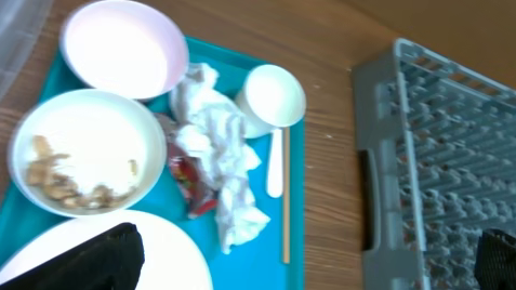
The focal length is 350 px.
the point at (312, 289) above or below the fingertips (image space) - below
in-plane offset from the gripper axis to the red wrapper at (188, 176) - left 13.3 cm / down 15.5 cm
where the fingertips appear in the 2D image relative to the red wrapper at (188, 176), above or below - below
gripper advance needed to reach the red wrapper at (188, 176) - 24.5 cm
